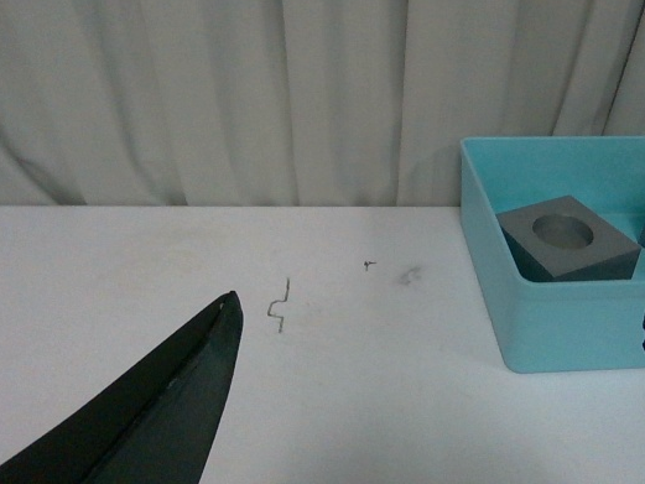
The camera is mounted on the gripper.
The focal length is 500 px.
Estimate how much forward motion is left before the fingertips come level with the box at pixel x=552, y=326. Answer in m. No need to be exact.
0.19 meters.
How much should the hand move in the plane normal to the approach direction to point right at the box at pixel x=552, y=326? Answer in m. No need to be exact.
Right: 0.11 meters, down: 0.20 meters.
